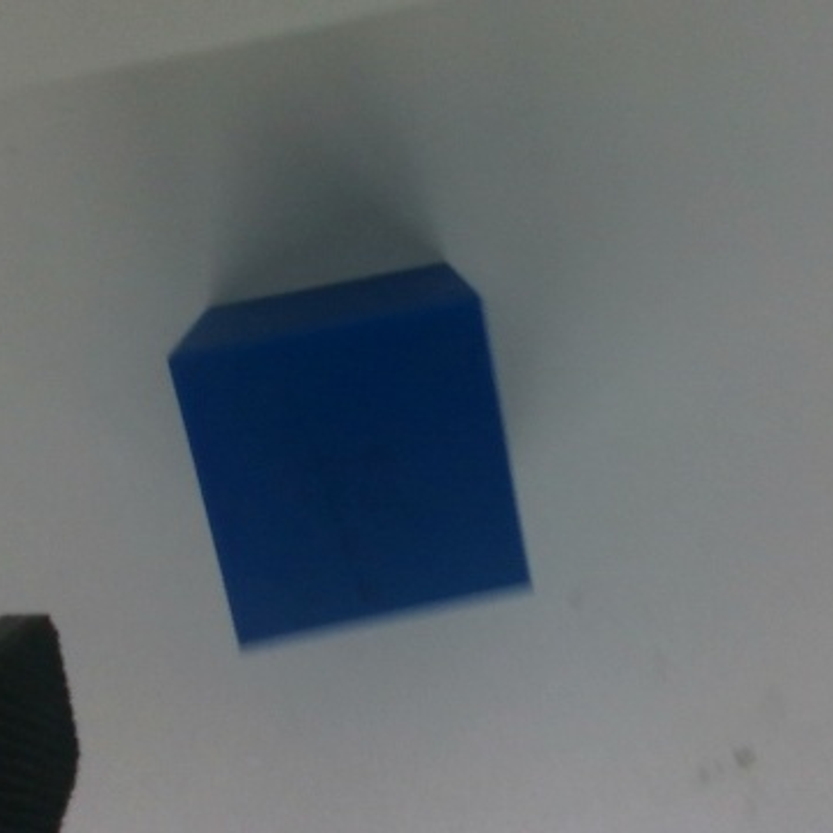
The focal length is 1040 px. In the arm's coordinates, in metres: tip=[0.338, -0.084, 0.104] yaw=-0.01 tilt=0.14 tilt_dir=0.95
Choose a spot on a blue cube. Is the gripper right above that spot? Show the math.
Blue cube: pixel (332, 378)
Spot straight below the gripper: (436, 512)
Error right in the image ~ -0.015 m
Error up in the image ~ 0.023 m
Image right, in the arm's axes = (cos(yaw), sin(yaw)) = (cos(-0.01), sin(-0.01)) = (1.000, -0.010)
Image up, in the arm's axes = (-sin(yaw), cos(yaw)) = (0.010, 1.000)
Move = error right * image right + error up * image up = -0.015 * (1.000, -0.010) + 0.023 * (0.010, 1.000) = (-0.015, 0.023) m
New position = tip + move = (0.338, -0.084) + (-0.015, 0.023) = (0.323, -0.061) m
Distance to move = sqrt((-0.015)**2 + 0.023**2) = 0.027 m
Lined up (within 0.02 m)? 0.027 >= 0.02, so no
